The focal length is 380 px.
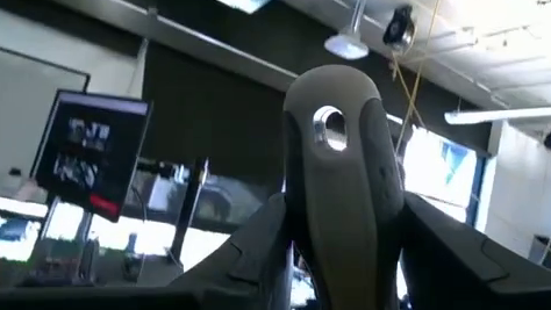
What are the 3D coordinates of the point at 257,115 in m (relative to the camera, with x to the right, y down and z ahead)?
(-0.155, -0.364, 3.483)

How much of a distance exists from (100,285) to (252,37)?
8.457 ft

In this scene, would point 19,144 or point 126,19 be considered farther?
point 126,19

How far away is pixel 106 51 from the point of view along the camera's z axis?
2.76 metres

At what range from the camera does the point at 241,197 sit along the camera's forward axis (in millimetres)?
3536

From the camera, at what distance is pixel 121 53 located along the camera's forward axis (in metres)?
2.81

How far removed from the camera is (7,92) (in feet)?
8.01

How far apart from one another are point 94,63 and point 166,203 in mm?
1110

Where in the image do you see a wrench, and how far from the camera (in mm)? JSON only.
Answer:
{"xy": [333, 166], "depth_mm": 84}

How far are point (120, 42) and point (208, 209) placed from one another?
60.41 inches

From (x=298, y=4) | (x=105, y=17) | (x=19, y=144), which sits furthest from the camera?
(x=298, y=4)

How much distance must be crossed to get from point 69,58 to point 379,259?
3007mm

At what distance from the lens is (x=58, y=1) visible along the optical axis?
258.5cm

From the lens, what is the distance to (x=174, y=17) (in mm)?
2905

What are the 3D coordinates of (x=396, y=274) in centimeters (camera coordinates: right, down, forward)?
(2.9, 2.8, 8.8)

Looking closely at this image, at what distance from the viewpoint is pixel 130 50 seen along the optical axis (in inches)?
111.71

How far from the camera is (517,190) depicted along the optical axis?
4.31 m

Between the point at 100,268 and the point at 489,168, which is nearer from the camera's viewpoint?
the point at 100,268
